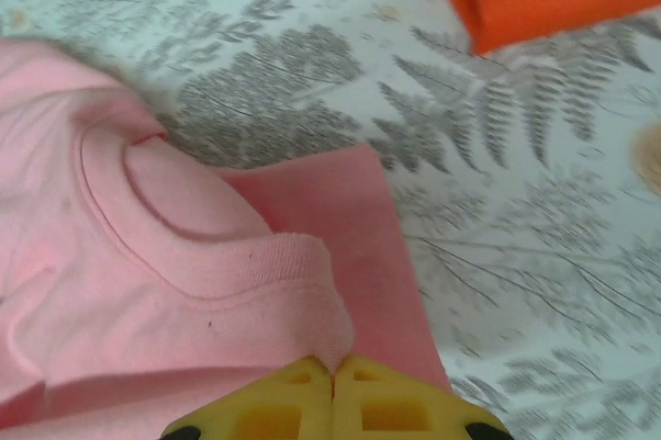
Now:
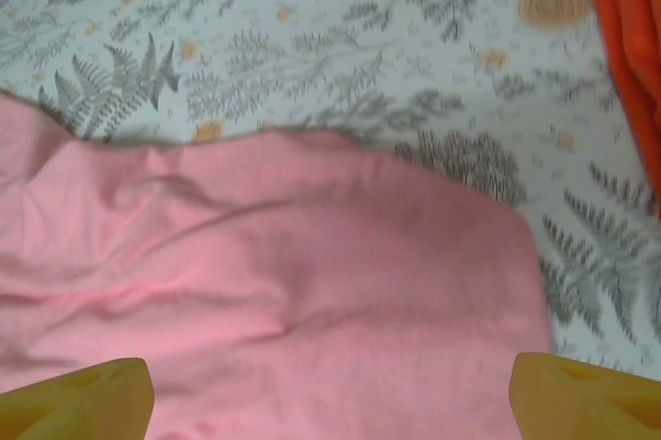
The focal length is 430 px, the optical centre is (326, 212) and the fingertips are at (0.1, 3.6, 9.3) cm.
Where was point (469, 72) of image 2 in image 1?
out of view
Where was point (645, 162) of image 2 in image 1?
[458, 13]
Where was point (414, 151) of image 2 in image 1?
[253, 57]
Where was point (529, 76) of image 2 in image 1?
out of view
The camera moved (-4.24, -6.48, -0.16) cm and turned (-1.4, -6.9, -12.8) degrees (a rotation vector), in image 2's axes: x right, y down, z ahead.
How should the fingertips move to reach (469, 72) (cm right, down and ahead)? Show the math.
Same point in image 1: out of view, so can't triangulate
Depth ~ 25.8 cm
Right of the camera = (x - centre x) * depth / focal length = (469 - 326) * 25.8 / 430 = 8.6 cm
Down from the camera = (y - centre y) * depth / focal length = (72 - 212) * 25.8 / 430 = -8.4 cm
Offset = (right, down, depth) - fingertips = (8.6, -8.4, 25.8) - (0.1, 3.6, 9.3) = (8.5, -12.0, 16.5) cm
Between the fingers? no
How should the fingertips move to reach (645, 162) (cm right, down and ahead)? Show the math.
Same point in image 1: (458, 13)
Lens distortion: small
Corrected for the turn = (458, 13) rotated by (1.4, 6.9, 12.8) degrees = (564, 32)
Parallax in y = 32 - 162 = -130 px
Pixels from centre = 32 - 212 = -180 px
Depth = (focal length * move down - pixels from centre * move ahead) / parallax = (430 * (-6.48) - (-180) * (-0.16)) / (-130) = (-2786.4 - 28.8) / (-130) = -2815.2 / (-130) = 21.7 cm
Right of the camera ~ 16.3 cm
Down from the camera ~ -2.5 cm
Offset = (right, down, depth) - fingertips = (16.3, -2.5, 21.7) - (0.1, 3.6, 9.3) = (16.2, -6.1, 12.4) cm
Between the fingers? no
